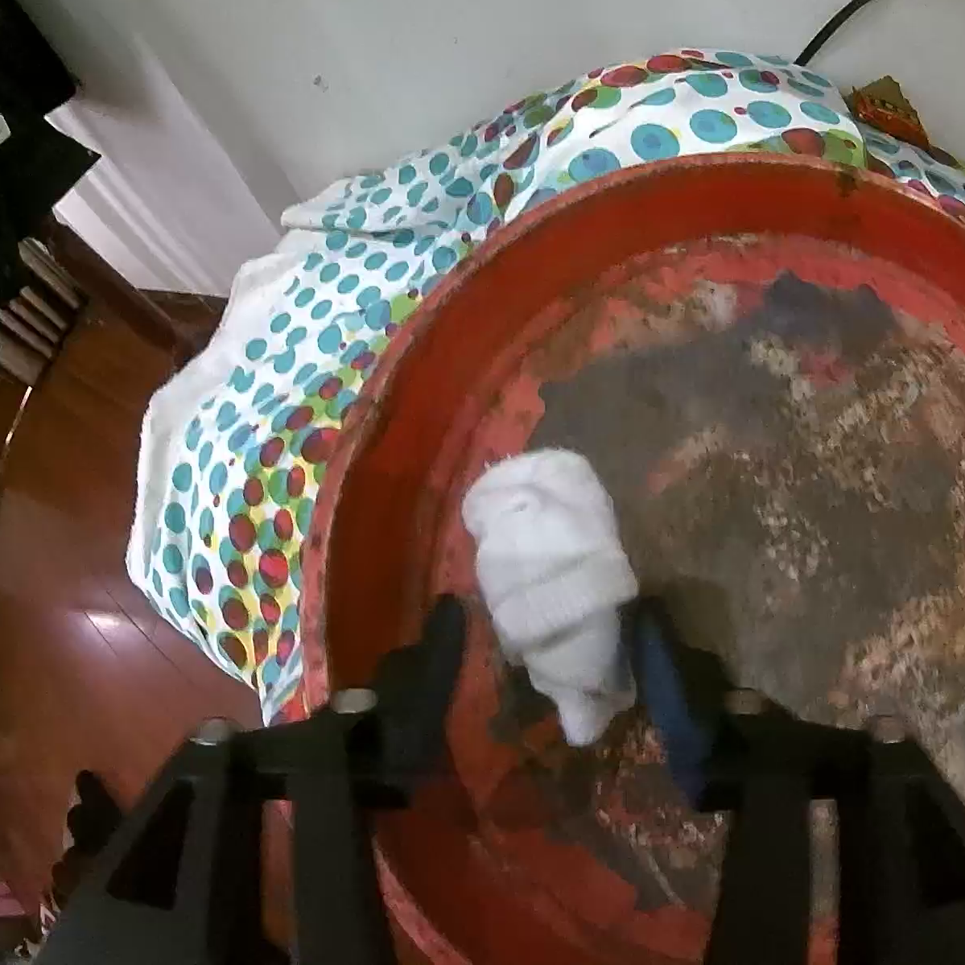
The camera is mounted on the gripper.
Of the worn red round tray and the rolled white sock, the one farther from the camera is the worn red round tray.
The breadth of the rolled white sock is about 3.3 centimeters.
